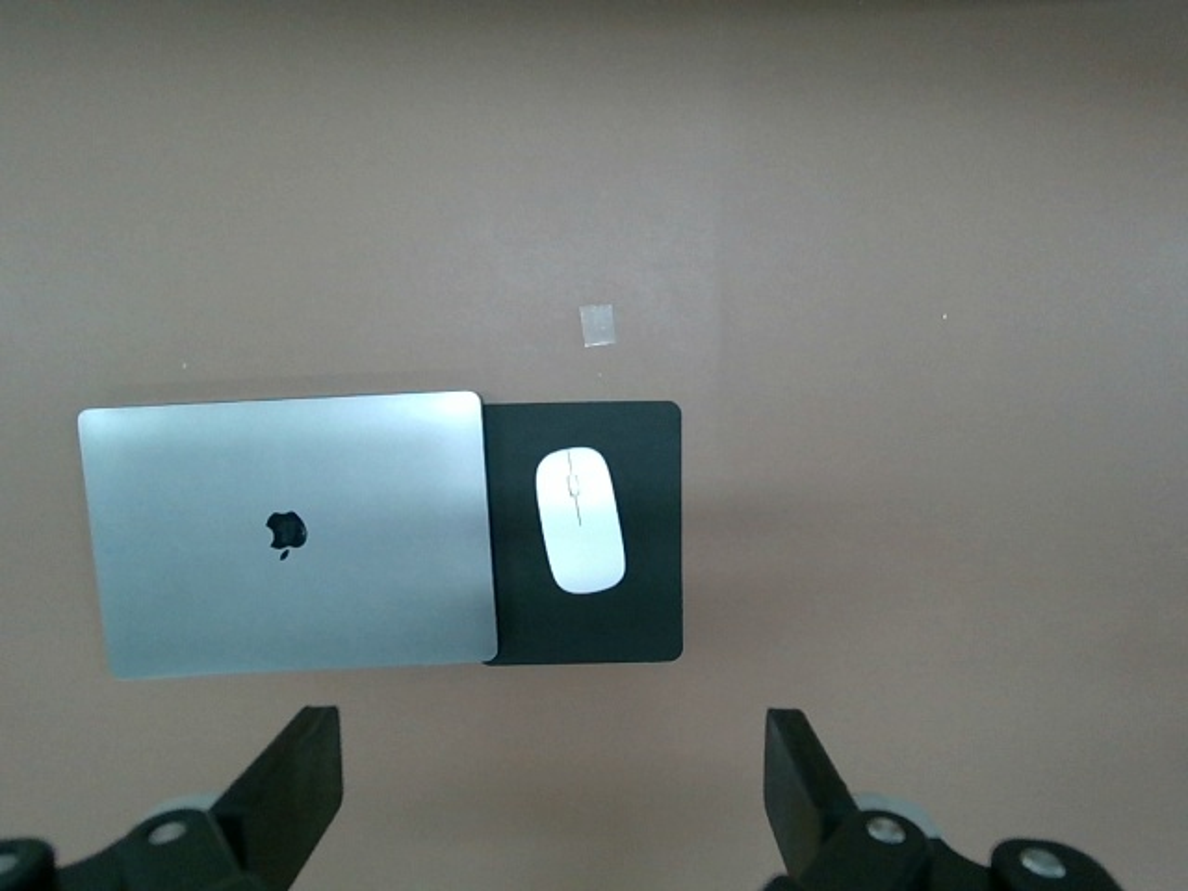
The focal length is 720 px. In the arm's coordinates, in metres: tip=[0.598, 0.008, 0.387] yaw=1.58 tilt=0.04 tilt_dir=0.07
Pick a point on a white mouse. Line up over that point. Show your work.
White mouse: at (576, 492)
Going straight down, the gripper lands at: (585, 469)
Error right in the picture ≈ -0.007 m
Error up in the picture ≈ -0.016 m
Picture right, in the arm's axes = (cos(yaw), sin(yaw)) = (cos(1.58), sin(1.58)) = (-0.009, 1.000)
Picture up, in the arm's axes = (-sin(yaw), cos(yaw)) = (-1.000, -0.009)
Move = error right × picture right + error up × picture up = -0.007 × (-0.009, 1.000) + (-0.016) × (-1.000, -0.009) = (0.016, -0.007) m
Target = tip + move = (0.598, 0.008) + (0.016, -0.007) = (0.614, 0.001) m
Length of the move = √(0.016² + (-0.007)²) = 0.017 m
Lined up already (within 0.02 m)? 0.017 < 0.02, so yes
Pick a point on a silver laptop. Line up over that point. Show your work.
Silver laptop: at (286, 533)
Going straight down, the gripper lands at: (585, 469)
Error right in the picture ≈ -0.227 m
Error up in the picture ≈ -0.044 m
Picture right, in the arm's axes = (cos(yaw), sin(yaw)) = (cos(1.58), sin(1.58)) = (-0.009, 1.000)
Picture up, in the arm's axes = (-sin(yaw), cos(yaw)) = (-1.000, -0.009)
Move = error right × picture right + error up × picture up = -0.227 × (-0.009, 1.000) + (-0.044) × (-1.000, -0.009) = (0.046, -0.227) m
Target = tip + move = (0.598, 0.008) + (0.046, -0.227) = (0.644, -0.219) m
Length of the move = √(0.046² + (-0.227)²) = 0.232 m
Lined up already (within 0.02 m)? 0.232 ≥ 0.02, so no
